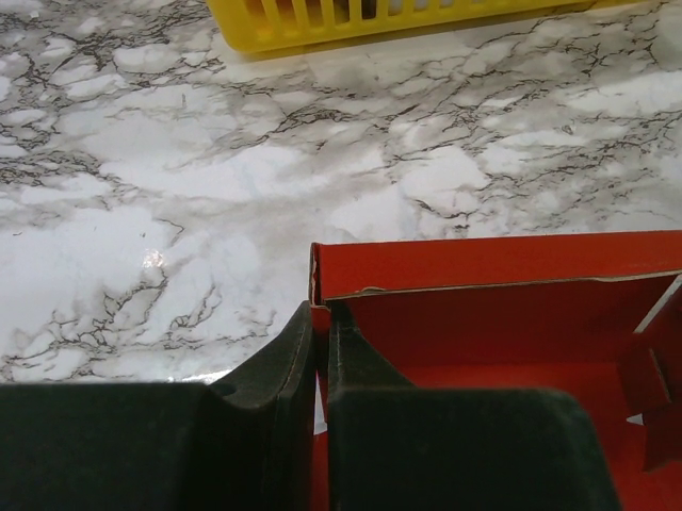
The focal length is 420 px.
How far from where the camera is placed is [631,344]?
0.559 ft

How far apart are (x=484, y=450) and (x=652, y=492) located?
0.605 ft

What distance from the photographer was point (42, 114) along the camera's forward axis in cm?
23.5

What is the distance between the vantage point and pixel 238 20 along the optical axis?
0.21m

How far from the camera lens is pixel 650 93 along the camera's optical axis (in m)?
0.23

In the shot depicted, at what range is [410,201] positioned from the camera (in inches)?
8.26

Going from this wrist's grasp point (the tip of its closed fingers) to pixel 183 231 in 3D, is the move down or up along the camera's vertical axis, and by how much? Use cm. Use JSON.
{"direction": "up", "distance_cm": 3.3}

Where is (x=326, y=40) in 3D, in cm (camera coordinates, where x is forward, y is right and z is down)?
(23.5, -1.0, -12.5)

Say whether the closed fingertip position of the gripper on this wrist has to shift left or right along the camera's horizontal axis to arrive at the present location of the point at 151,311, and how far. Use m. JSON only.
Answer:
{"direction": "left", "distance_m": 0.083}

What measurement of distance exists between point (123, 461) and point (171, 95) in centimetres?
24.8

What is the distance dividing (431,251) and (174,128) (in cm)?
17.3

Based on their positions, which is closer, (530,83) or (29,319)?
(29,319)

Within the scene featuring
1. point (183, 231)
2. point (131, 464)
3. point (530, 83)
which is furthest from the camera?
point (530, 83)

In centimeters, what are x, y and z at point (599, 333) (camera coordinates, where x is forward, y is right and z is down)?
(16.1, 10.0, 2.9)

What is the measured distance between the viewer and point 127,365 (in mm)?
186

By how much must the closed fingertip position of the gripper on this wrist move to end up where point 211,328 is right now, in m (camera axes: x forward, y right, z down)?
(0.042, -0.054, 0.012)

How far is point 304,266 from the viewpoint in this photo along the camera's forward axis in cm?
20.0

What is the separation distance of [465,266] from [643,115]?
0.18 m

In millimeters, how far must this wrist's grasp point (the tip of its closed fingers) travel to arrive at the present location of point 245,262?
69

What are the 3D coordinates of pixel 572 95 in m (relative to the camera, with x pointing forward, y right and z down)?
(0.230, 0.127, -0.092)

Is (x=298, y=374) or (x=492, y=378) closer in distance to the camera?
(x=298, y=374)

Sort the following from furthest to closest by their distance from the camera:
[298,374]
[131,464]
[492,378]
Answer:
[492,378]
[298,374]
[131,464]

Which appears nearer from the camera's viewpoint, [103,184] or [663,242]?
[663,242]

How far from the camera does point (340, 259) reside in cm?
12.3

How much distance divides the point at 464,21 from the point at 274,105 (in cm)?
12.7

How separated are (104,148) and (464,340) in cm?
21.0

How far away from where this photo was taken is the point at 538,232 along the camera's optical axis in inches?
7.98
